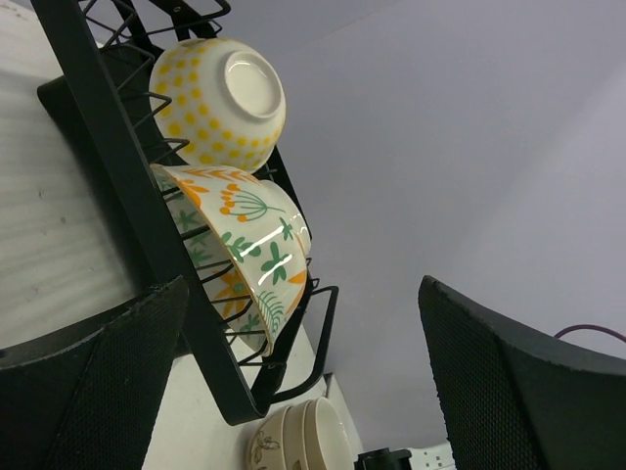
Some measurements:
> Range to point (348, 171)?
That's 85.5 cm.
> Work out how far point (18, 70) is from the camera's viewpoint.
31.8 cm.
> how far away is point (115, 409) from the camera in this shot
It's 10.1 cm away.
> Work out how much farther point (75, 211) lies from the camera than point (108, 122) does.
That's about 16.2 cm.
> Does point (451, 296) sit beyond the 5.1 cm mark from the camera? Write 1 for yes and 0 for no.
1
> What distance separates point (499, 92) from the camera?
78.0 cm, roughly.
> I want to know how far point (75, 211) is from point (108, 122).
approx 20.3 cm
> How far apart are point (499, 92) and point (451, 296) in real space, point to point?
roughly 80.9 cm
